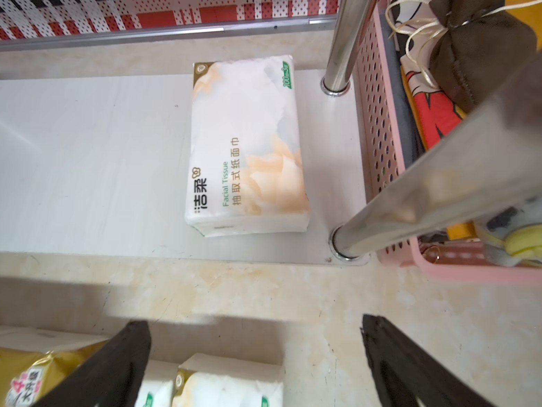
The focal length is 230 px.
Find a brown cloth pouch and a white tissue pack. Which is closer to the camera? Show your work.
Brown cloth pouch: at (484, 47), depth ~ 20.0 cm
White tissue pack: at (246, 188), depth ~ 16.2 cm
Compare the depths: 16.2 < 20.0
Closer to the camera: white tissue pack
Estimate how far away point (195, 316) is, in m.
0.25
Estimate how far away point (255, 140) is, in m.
0.17
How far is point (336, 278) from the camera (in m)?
0.25
